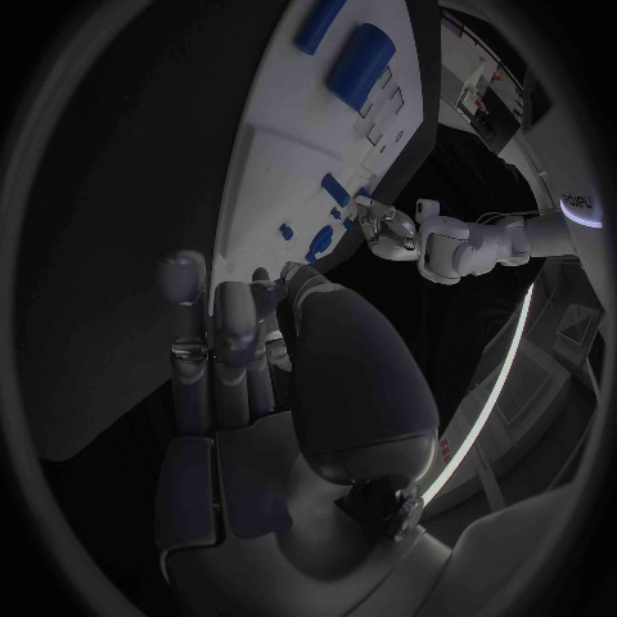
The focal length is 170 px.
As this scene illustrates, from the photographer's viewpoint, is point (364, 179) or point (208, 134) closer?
point (208, 134)

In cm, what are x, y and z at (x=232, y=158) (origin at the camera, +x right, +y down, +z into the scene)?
(-5.6, -9.4, 10.8)

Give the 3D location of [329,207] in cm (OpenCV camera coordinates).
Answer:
(4.5, -14.3, 28.3)

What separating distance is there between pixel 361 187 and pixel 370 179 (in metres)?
0.034

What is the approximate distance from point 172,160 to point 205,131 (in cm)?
2.6

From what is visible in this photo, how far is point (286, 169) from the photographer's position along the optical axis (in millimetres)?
135

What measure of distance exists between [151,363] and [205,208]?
0.212 metres

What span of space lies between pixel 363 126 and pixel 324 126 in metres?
0.054

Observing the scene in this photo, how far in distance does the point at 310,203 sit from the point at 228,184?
115mm

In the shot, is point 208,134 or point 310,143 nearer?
point 208,134

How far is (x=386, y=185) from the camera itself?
41.9cm

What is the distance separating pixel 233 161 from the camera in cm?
10.9

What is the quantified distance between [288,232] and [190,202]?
11.1cm

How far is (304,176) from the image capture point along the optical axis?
15.9cm

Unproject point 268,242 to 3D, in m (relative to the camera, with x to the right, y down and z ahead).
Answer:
(-0.044, -0.064, 0.201)

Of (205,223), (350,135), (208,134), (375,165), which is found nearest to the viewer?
(208,134)

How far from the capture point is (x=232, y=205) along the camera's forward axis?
12.7cm

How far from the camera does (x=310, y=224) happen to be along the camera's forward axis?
0.828ft

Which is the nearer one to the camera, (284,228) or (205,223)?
(205,223)

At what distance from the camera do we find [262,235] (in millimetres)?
184

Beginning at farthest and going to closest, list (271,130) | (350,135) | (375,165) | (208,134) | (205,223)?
(375,165)
(350,135)
(205,223)
(271,130)
(208,134)

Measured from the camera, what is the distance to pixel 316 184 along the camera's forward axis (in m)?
0.184

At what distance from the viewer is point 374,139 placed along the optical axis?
0.169 m
